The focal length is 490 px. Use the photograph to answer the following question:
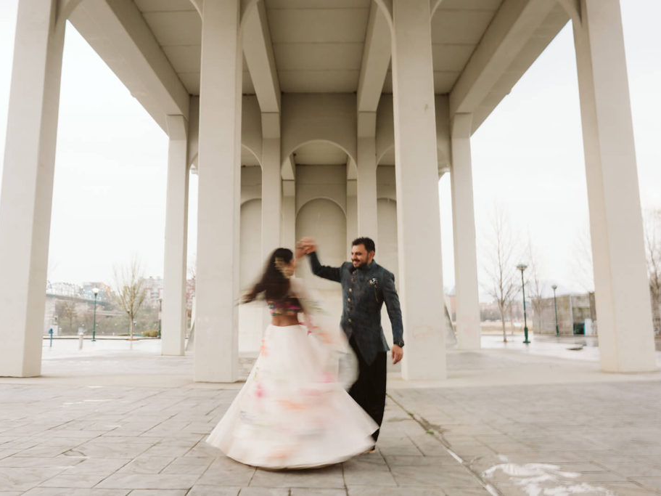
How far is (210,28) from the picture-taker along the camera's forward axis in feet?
32.1

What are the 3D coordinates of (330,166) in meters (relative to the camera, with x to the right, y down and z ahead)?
(0.00, -4.64, 27.78)

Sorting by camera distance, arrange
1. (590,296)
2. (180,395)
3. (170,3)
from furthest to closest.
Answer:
(590,296)
(170,3)
(180,395)

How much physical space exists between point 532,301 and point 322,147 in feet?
81.0

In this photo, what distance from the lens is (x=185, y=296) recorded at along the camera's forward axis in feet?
57.9

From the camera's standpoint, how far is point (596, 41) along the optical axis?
35.1ft

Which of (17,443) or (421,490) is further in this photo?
(17,443)

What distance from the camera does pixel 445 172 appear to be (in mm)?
28139

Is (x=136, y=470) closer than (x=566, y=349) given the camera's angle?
Yes

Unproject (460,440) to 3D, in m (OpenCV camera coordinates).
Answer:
(1.19, 1.76, 4.48)

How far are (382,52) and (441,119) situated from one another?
5923 mm

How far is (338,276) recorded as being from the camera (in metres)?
4.64

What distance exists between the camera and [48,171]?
976cm

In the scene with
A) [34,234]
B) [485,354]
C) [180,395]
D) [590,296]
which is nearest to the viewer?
[180,395]

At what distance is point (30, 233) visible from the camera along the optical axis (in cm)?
930

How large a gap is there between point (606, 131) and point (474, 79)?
715 centimetres

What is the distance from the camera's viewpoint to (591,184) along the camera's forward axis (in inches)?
418

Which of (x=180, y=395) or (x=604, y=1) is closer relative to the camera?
(x=180, y=395)

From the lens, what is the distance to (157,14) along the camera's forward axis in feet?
46.3

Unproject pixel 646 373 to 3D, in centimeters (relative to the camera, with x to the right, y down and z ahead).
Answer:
(619, 246, 965)

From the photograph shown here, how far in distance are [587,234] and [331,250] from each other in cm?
1759

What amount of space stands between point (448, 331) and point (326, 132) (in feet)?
36.7

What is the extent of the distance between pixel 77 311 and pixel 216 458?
184ft
